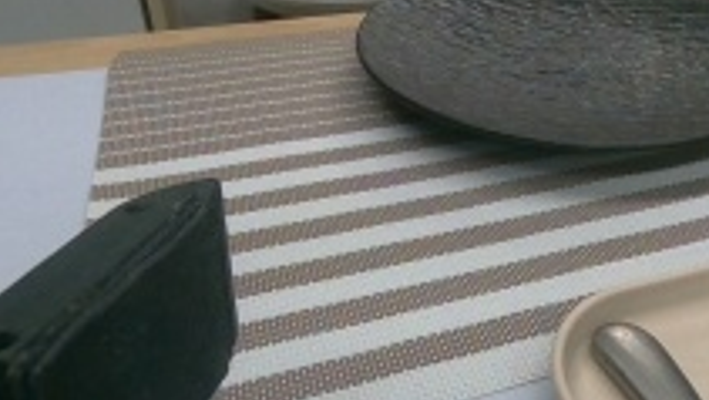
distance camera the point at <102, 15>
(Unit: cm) About 133.6 centimetres
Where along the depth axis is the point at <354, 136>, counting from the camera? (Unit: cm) About 31.0 centimetres
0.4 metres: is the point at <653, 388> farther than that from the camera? No
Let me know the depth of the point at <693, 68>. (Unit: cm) About 32.1 centimetres
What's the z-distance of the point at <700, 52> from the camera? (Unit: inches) About 13.1 inches
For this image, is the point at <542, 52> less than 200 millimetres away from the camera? No
